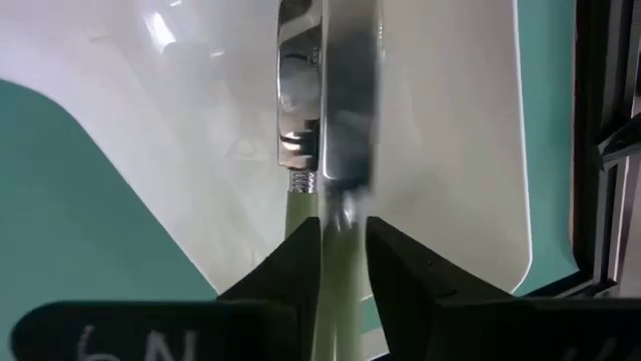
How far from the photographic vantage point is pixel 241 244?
21.9 cm

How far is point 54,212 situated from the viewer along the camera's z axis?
18.8cm

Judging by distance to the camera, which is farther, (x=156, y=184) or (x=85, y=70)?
(x=156, y=184)

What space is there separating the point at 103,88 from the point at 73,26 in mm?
29

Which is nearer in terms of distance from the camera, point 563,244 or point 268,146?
point 268,146

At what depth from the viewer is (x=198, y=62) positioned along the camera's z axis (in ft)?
0.546

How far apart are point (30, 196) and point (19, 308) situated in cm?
8.6

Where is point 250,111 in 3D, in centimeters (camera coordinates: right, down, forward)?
(-3.8, -3.7, 18.3)

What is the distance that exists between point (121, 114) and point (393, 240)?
159mm

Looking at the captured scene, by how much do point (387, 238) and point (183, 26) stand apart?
141 millimetres

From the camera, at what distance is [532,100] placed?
0.215 m

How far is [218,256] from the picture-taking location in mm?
220

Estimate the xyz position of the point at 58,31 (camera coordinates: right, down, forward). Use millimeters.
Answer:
(-123, -69, 152)

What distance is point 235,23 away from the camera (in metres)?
0.161

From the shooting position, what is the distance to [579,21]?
193 millimetres

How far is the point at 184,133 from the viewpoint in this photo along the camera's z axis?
0.597 feet

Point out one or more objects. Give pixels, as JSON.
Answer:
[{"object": "silver-grey knife", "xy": [326, 120]}]

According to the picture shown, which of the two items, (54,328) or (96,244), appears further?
(96,244)
